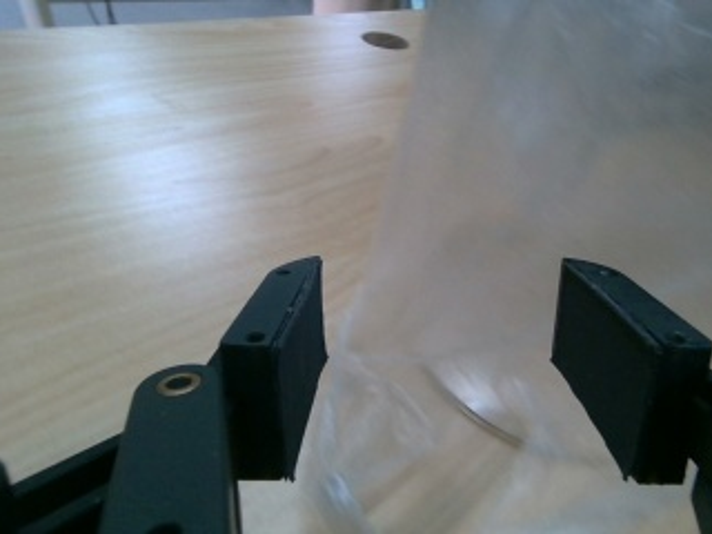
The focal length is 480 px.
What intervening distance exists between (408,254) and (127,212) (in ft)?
0.474

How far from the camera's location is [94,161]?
0.931ft

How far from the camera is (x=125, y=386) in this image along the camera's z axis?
18.5 cm

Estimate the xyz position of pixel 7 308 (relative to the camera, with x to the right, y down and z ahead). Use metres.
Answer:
(-0.138, 0.016, 0.205)

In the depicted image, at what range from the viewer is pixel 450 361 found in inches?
8.20

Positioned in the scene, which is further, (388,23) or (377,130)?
(388,23)

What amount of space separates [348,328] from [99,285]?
0.356ft

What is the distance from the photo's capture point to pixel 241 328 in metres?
0.078

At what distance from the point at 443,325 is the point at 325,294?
5.7cm

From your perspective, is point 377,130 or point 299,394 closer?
point 299,394

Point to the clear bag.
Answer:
(615, 167)

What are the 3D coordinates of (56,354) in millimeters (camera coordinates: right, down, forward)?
(-112, 33, 191)

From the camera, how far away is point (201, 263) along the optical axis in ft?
0.769

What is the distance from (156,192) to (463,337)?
0.179 meters

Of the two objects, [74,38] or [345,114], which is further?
[74,38]

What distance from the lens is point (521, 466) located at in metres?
0.175

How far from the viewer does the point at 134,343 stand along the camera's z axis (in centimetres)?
19.8

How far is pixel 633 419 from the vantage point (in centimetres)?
7.2
